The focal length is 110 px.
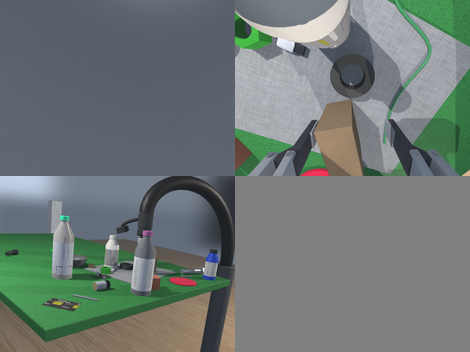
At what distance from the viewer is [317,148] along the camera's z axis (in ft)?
0.616

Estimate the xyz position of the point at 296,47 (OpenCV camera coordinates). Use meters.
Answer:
(-0.069, -0.050, 0.131)

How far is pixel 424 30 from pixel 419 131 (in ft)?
0.523

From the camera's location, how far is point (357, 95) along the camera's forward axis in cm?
13.9

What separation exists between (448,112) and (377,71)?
0.142 meters

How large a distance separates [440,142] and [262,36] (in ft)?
1.036

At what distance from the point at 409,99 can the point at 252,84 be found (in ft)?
0.762

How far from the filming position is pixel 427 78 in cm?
15.4

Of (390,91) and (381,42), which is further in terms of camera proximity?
(390,91)

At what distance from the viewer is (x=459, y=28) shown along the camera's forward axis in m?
0.137

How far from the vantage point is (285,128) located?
174 millimetres

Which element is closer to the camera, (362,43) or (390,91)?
(362,43)

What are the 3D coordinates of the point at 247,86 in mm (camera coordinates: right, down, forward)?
(-150, -2, 151)

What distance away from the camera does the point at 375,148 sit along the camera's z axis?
191mm

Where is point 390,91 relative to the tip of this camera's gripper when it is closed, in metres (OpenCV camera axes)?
(0.058, -0.044, 0.024)

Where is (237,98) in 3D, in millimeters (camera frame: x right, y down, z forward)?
(-171, 15, 156)

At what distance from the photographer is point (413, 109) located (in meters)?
0.169

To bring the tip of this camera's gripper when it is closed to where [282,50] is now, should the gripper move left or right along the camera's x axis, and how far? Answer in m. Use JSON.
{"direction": "left", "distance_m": 0.091}

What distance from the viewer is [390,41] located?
0.138 m

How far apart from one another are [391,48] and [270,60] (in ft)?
0.534

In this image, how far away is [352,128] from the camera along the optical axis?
0.101m

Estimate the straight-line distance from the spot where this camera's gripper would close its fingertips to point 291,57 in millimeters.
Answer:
122

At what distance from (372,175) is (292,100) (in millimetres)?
215
